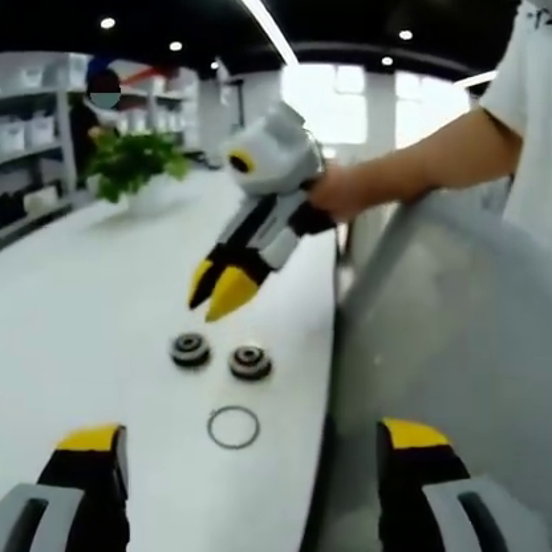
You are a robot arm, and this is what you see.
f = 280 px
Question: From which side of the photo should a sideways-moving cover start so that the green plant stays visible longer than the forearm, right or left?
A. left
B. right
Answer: B. right

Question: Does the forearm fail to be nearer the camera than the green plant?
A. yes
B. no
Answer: B. no

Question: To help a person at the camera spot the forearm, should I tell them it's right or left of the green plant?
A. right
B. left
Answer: A. right

